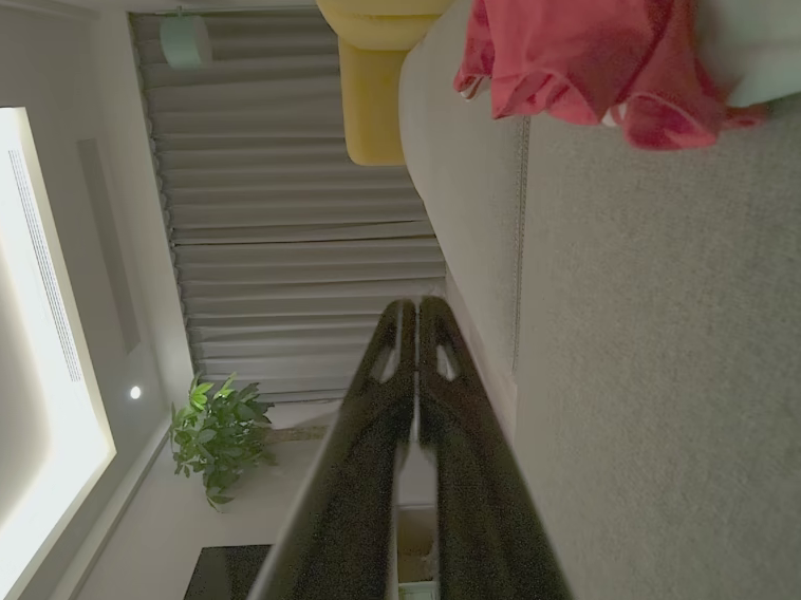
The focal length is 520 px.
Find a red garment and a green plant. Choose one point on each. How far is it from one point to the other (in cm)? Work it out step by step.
Red garment: pixel (582, 45), depth ≈ 14.1 cm
Green plant: pixel (221, 426), depth ≈ 330.4 cm
Gap across the image ≈ 162.2 cm
Depth gap = 330.4 - 14.1 = 316.3 cm
Total distance = √(gap across the image² + depth gap²) = √(162.2² + 316.3²) = 355.5 cm
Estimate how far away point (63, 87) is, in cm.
301.6
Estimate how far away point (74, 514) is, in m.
2.90
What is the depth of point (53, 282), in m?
2.90
